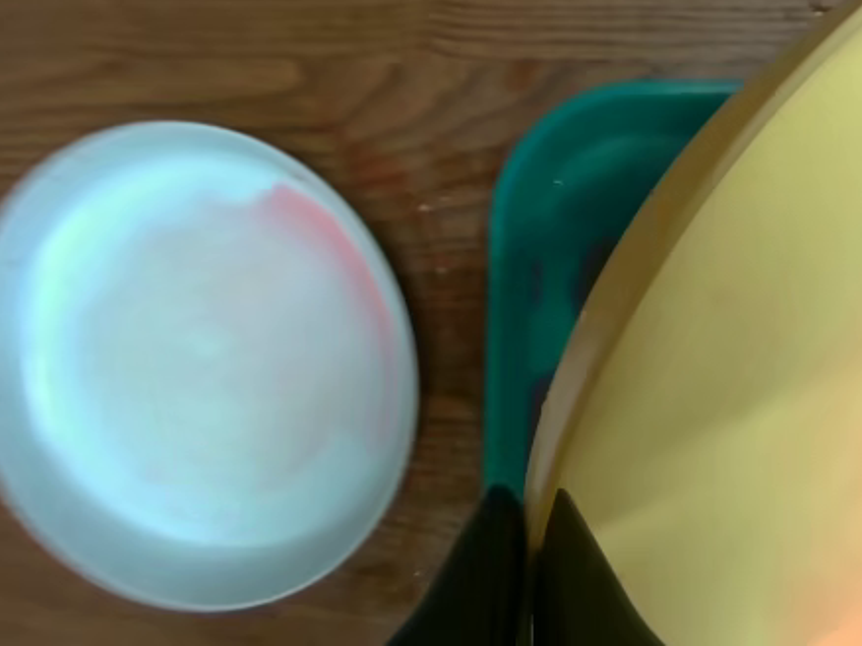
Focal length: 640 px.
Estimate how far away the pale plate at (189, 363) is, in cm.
24.9
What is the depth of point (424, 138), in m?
0.24
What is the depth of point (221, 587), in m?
0.25
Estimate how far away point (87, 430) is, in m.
0.27
